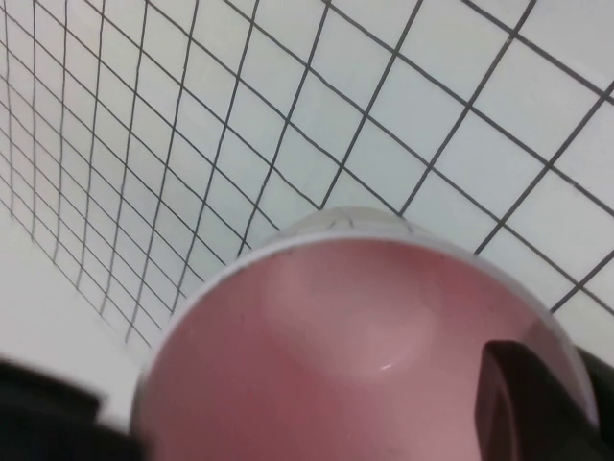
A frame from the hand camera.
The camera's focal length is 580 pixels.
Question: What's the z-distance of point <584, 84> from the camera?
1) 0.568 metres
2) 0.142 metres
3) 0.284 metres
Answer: 3

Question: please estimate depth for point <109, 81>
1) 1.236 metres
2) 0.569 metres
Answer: 2

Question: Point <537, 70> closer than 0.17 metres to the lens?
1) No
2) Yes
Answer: 1

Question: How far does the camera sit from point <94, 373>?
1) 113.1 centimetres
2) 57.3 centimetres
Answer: 2

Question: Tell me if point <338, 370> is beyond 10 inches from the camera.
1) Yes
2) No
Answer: 2

